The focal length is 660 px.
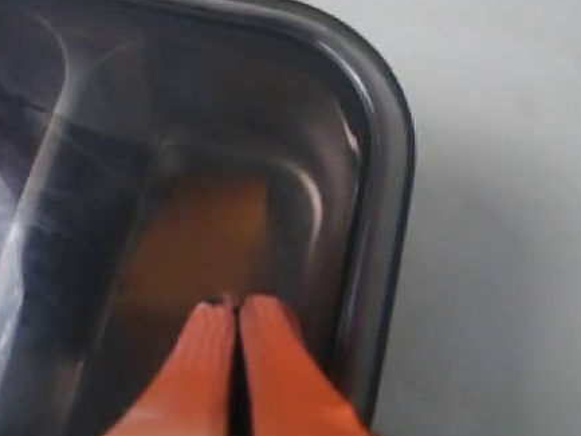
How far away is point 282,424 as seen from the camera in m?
0.079

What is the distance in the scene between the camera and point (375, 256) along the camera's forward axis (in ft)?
0.446

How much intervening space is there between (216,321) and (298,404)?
0.083ft

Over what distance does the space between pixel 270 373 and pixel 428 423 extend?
12.6 centimetres

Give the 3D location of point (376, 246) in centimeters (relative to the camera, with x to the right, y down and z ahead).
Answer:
(1.7, 0.6, 13.7)

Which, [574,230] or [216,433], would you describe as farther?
[574,230]

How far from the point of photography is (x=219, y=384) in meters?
0.088

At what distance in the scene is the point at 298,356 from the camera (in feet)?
0.314

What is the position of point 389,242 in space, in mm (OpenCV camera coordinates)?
(20, 5, 137)

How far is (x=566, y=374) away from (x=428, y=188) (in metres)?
0.068

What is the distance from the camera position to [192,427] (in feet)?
0.253

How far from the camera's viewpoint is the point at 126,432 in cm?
7.6

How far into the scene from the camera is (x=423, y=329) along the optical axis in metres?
0.211

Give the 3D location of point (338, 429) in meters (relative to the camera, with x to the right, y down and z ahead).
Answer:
(0.005, 0.024, 0.079)

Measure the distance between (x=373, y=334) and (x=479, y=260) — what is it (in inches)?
3.78

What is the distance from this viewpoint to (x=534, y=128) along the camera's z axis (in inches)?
9.06

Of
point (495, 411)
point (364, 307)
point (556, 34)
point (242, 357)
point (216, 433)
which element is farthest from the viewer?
point (556, 34)

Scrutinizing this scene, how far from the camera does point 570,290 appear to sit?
0.699ft

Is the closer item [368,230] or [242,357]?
[242,357]

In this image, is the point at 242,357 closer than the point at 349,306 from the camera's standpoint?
Yes

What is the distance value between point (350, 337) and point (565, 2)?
0.578ft

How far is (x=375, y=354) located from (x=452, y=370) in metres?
0.085

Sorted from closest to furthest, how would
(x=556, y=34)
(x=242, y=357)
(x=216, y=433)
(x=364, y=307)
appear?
(x=216, y=433) < (x=242, y=357) < (x=364, y=307) < (x=556, y=34)
